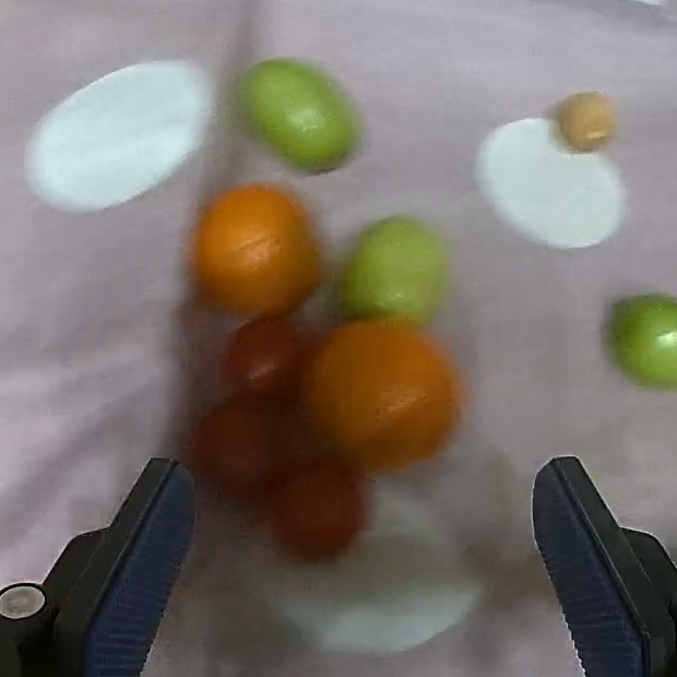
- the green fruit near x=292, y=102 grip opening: 3.5 cm
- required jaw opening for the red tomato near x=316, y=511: 2.8 cm
